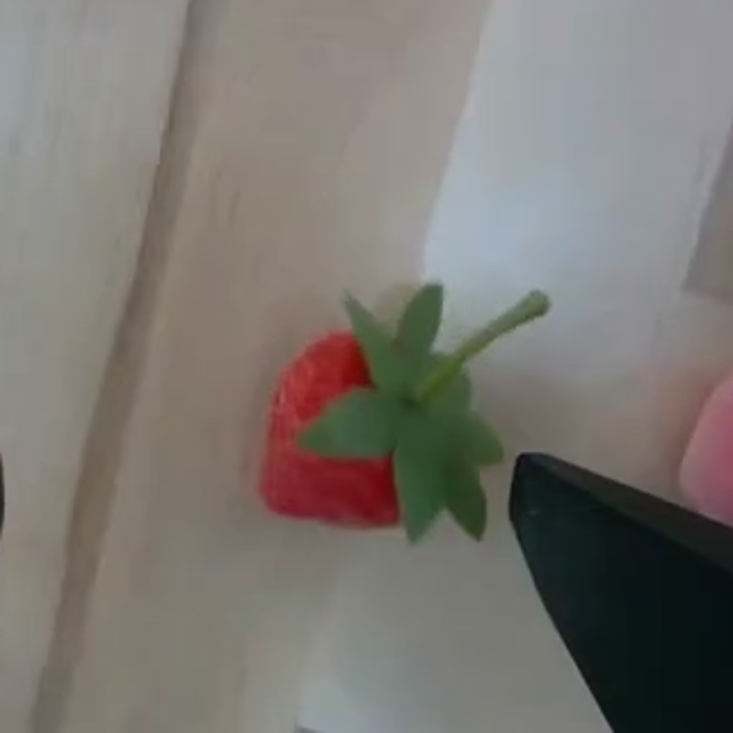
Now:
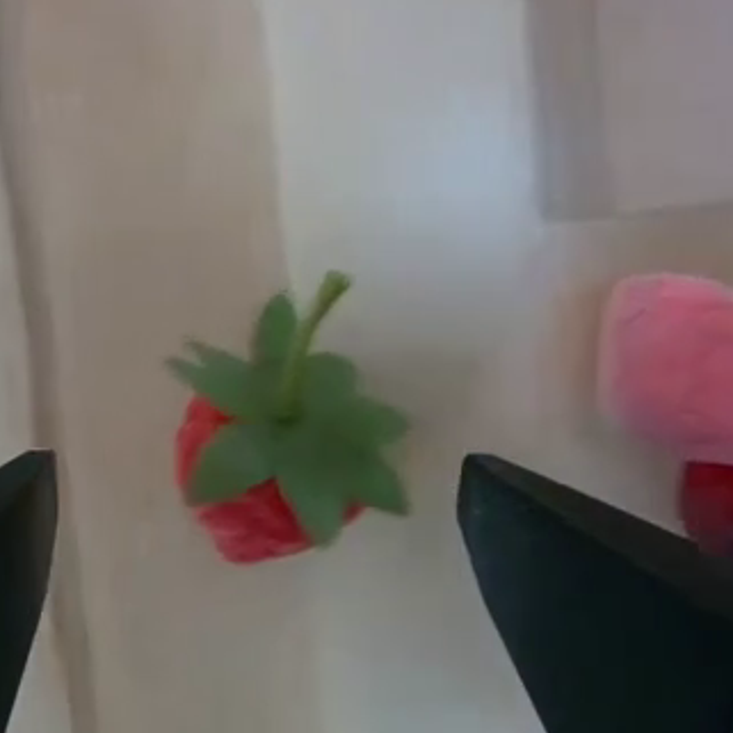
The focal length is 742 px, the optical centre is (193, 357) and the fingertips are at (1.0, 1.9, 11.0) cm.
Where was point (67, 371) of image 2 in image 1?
[172, 283]
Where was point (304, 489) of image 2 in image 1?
[410, 478]
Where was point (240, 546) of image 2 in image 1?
[315, 503]
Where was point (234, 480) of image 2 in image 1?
[343, 440]
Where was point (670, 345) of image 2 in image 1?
out of view
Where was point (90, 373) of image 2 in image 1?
[194, 293]
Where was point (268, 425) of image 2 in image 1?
[397, 404]
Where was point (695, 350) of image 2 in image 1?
out of view
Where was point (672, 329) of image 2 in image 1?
out of view
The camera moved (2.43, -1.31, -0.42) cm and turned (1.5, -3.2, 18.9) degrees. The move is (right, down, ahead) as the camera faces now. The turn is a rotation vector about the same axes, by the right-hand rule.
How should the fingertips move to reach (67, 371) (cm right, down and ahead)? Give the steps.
Match in image 1: (172, 283)
Lens distortion: small
With the camera's turn undone = (172, 283) rotated by (-1.5, 3.2, -18.9) degrees = (193, 306)
Shift in x = 193 - 67 = 126 px
Pixels from centre = 193 - 193 = 0 px
Depth = (focal length · move right - pixels from centre · move ahead) / shift = (742 · 2.43 - 0 · (-0.42)) / 126 = (1803.06 - 0) / 126 = 1803.06 / 126 = 14.3 cm
Right of the camera = (x - centre x) · depth / focal length = (67 - 193) · 14.3 / 742 = -2.4 cm
Down from the camera = (y - centre y) · depth / focal length = (371 - 357) · 14.3 / 742 = 0.3 cm
From the fingertips = (right, down, depth) - fingertips = (-2.4, 0.3, 14.3) - (1.0, 1.9, 11.0) = (-3.4, -1.6, 3.3) cm
Is that point where the fingertips would close? no
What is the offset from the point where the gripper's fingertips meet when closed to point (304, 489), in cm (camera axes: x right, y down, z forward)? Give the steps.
Match in image 1: (410, 478)
Lens distortion: small
With the camera's turn undone = (410, 478) rotated by (-1.5, 3.2, -18.9) degrees = (487, 415)
Shift in x = 487 - 304 = 183 px
Pixels from centre = 487 - 193 = 294 px
Depth = (focal length · move right - pixels from centre · move ahead) / shift = (742 · 2.43 - 294 · (-0.42)) / 183 = (1803.06 - (-123.48)) / 183 = 1926.54 / 183 = 10.5 cm
Right of the camera = (x - centre x) · depth / focal length = (304 - 193) · 10.5 / 742 = 1.6 cm
Down from the camera = (y - centre y) · depth / focal length = (489 - 357) · 10.5 / 742 = 1.9 cm
From the fingertips = (right, down, depth) - fingertips = (1.6, 1.9, 10.5) - (1.0, 1.9, 11.0) = (0.6, 0.0, -0.5) cm
Is that point where the fingertips would close? yes
